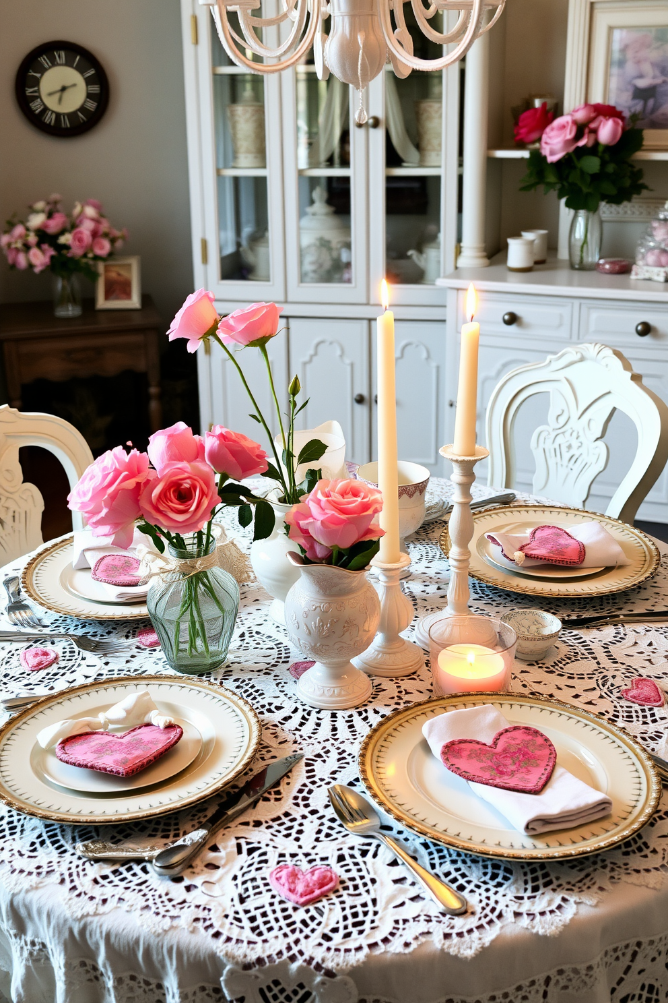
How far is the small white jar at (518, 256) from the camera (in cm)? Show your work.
Edge pixels: (520, 236), (520, 271)
Actual span parallel to the image plane ≈ 10.3 cm
Apparent span = 271 - 236 = 35 px
Focal length ≈ 930 px
Distance from the camera = focal length × actual span / apparent span = 930 × 10.3 / 35 = 273.7 cm
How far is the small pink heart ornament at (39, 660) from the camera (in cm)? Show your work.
Edge pixels: (21, 664), (58, 653)
Actual span parallel to the image plane ≈ 4.9 cm
Apparent span = √((58 - 21)² + (664 - 653)²) = 39 px
Distance from the camera = focal length × actual span / apparent span = 930 × 4.9 / 39 = 116.8 cm
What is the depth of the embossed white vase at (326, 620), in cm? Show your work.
Edge pixels: (334, 565), (328, 709)
Actual span parallel to the image plane ≈ 15.7 cm
Apparent span = √((334 - 328)² + (709 - 565)²) = 144 px
Distance from the camera = focal length × actual span / apparent span = 930 × 15.7 / 144 = 101.4 cm
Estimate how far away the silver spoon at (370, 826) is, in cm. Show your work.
Edge pixels: (329, 787), (457, 914)
Actual span parallel to the image plane ≈ 16.6 cm
Apparent span = √((457 - 329)² + (914 - 787)²) = 180 px
Distance from the camera = focal length × actual span / apparent span = 930 × 16.6 / 180 = 85.8 cm
